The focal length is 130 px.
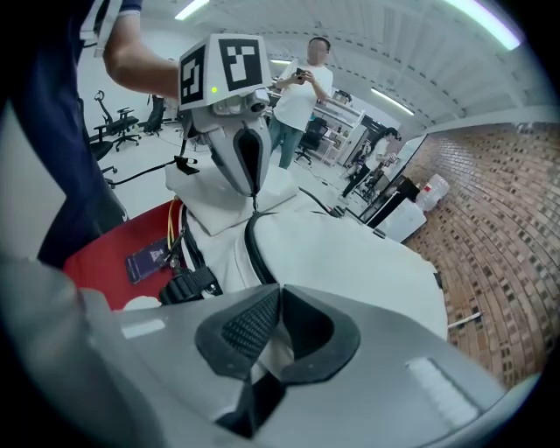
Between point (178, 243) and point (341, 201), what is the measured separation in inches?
103.66

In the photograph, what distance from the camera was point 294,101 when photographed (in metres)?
1.00

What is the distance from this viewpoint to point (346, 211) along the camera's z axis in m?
2.15

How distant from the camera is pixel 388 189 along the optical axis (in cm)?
159.1

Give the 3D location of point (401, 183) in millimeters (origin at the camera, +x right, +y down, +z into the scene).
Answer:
(1762, -553, 1544)

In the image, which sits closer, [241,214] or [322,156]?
[241,214]

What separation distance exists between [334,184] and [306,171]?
724 millimetres

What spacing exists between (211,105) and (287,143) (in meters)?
1.42

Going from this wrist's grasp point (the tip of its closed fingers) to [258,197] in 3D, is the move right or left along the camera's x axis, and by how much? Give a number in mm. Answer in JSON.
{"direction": "left", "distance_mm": 43}

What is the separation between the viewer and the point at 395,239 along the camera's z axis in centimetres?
135.0

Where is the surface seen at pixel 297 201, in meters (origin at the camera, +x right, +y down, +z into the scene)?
(0.037, -0.047, 0.330)

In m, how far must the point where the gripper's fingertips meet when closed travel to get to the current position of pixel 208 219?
0.16

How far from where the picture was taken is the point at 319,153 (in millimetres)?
3629

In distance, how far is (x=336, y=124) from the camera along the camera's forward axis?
10.863ft

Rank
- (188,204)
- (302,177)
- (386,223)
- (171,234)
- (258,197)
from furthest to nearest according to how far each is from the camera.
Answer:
(302,177)
(386,223)
(258,197)
(188,204)
(171,234)

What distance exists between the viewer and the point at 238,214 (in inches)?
8.71

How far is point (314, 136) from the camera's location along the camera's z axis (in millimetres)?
2936

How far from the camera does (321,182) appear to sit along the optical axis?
269.7 cm

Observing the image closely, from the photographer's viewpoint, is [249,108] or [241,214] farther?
[241,214]

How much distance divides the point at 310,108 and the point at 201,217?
149.3 centimetres

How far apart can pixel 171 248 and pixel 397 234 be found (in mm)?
1949

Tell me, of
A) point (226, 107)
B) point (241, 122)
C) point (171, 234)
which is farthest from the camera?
point (171, 234)

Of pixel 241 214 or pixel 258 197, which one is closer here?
pixel 241 214

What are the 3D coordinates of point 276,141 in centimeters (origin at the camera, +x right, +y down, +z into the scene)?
(-8.3, -88.3, 134.2)

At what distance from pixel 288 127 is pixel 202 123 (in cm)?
138.0

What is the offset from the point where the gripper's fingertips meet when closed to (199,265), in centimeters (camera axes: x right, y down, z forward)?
(-10.6, 0.8, 4.7)
